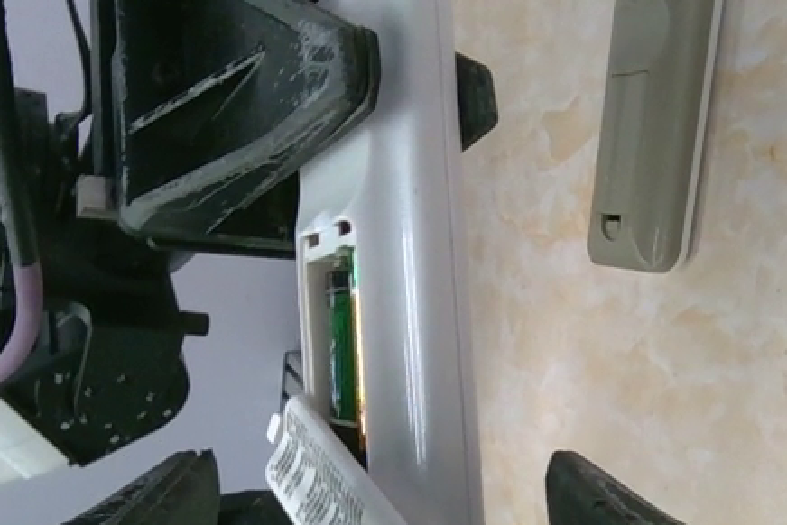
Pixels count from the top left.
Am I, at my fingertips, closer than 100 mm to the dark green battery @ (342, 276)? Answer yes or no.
Yes.
